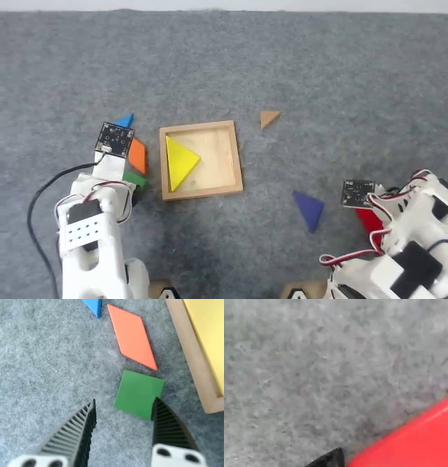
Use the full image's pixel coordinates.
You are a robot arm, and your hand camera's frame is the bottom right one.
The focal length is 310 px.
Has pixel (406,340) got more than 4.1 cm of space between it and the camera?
yes
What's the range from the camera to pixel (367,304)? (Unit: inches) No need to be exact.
4 in
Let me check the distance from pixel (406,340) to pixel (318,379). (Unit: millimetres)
32 mm
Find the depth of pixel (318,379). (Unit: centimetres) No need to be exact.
11 cm
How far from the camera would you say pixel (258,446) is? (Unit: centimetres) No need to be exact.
12 cm
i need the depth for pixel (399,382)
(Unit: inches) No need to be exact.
4 in
